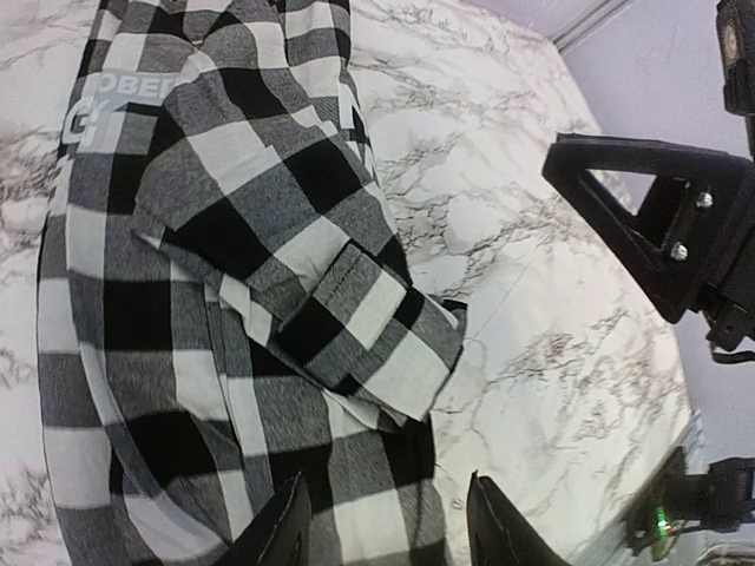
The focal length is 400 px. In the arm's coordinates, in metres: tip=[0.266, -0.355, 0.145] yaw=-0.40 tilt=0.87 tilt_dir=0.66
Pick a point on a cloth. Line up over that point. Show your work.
Cloth: at (240, 339)
Where the gripper would land: (283, 456)
Error right in the picture ≈ -0.022 m
Error up in the picture ≈ 0.058 m
Picture right, in the arm's axes = (cos(yaw), sin(yaw)) = (cos(-0.40), sin(-0.40)) = (0.921, -0.389)
Picture up, in the arm's axes = (-sin(yaw), cos(yaw)) = (0.389, 0.921)
Move = error right × picture right + error up × picture up = -0.022 × (0.921, -0.389) + 0.058 × (0.389, 0.921) = (0.002, 0.062) m
New position = tip + move = (0.266, -0.355) + (0.002, 0.062) = (0.268, -0.293) m
Length of the move = √(0.002² + 0.062²) = 0.062 m
Lined up to begin with (within 0.02 m)? 0.062 ≥ 0.02, so no
